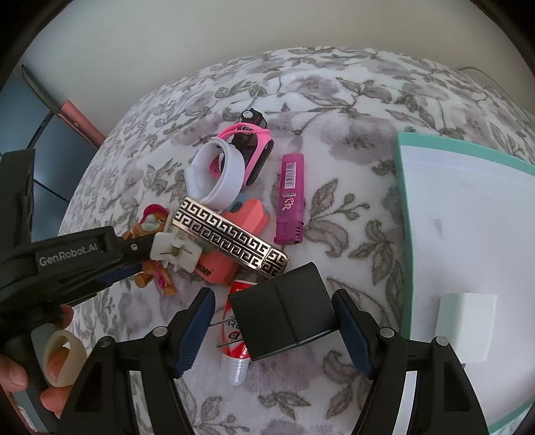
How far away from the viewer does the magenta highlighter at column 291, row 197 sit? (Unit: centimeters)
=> 15.1 centimeters
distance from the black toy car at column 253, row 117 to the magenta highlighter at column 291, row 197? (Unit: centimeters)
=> 9.6 centimeters
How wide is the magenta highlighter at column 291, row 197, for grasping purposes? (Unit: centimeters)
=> 2.0 centimeters
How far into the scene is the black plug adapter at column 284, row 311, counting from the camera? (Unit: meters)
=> 0.099 meters
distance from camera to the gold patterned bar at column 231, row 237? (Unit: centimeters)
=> 12.8 centimeters
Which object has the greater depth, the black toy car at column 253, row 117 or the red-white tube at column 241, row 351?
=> The black toy car
